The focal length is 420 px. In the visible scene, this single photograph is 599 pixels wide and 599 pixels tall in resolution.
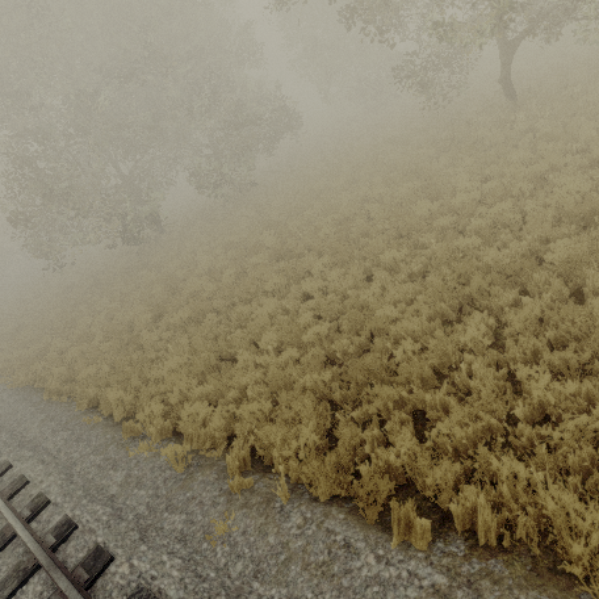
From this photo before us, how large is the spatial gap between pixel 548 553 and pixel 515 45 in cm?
1685

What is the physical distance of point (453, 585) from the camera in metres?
3.67

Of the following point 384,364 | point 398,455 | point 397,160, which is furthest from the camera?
point 397,160

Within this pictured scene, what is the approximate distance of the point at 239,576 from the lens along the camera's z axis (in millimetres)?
4678

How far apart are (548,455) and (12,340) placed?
2376 centimetres

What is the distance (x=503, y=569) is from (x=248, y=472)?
3427 mm

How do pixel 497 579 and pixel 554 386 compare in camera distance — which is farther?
pixel 554 386

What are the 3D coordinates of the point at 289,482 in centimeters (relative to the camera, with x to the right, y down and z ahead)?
(-12, 240, 574)

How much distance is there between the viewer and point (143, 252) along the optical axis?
2368 centimetres

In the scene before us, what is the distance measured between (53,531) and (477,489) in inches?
234

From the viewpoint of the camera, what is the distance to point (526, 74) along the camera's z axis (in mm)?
19058

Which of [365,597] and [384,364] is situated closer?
[365,597]

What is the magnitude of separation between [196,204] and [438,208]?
86.6 ft

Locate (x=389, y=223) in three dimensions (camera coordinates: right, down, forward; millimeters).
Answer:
(2473, -2092, 11307)

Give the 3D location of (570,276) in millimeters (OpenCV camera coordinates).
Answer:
(4331, -380, 6542)

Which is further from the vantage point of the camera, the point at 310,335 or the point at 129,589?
the point at 310,335

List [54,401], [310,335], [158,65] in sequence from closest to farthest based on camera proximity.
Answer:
[310,335], [54,401], [158,65]

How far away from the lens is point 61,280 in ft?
100

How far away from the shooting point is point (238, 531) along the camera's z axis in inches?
203

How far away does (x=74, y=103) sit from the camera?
19.7 meters

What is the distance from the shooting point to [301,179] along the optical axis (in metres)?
23.4

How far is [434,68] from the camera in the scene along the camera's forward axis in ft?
62.0
